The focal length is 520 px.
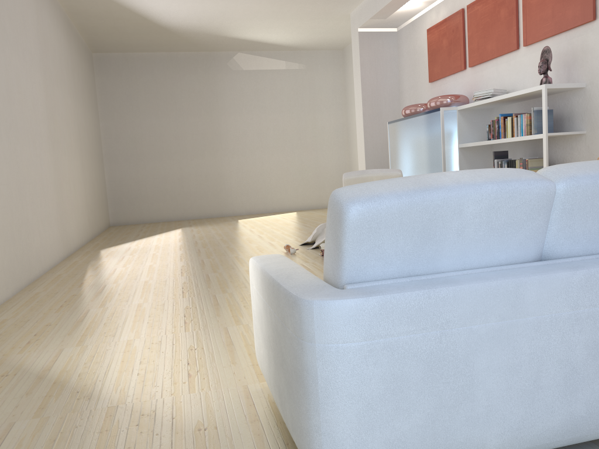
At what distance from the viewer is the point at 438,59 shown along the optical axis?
762cm

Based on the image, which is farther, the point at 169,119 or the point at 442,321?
the point at 169,119

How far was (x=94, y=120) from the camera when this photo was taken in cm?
1005

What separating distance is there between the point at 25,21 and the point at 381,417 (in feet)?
19.6

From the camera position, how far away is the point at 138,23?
8.84 meters

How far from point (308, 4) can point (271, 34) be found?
1.77m

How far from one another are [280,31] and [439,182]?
30.4 feet

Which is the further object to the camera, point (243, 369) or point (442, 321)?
point (243, 369)

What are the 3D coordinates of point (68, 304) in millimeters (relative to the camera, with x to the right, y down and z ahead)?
(-1752, 609, 3928)

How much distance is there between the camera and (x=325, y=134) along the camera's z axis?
39.1 feet

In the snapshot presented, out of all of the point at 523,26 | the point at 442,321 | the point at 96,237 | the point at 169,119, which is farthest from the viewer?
the point at 169,119

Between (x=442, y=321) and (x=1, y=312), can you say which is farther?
(x=1, y=312)

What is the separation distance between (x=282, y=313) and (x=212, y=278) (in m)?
3.19

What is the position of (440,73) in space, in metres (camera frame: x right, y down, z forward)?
(2.06, -2.21, 7.60)

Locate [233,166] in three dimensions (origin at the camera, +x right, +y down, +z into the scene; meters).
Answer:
(-1.47, -1.28, 11.49)

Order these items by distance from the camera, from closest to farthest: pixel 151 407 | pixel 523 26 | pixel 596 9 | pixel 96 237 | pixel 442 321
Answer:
pixel 442 321 → pixel 151 407 → pixel 596 9 → pixel 523 26 → pixel 96 237

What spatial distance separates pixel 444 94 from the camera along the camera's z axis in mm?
7597

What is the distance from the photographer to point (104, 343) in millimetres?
2912

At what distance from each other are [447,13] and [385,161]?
8.69ft

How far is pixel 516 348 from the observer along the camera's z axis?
1.38 m

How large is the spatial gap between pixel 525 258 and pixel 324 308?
0.66 m

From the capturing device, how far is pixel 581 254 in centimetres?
156

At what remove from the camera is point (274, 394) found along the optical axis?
1.75 m
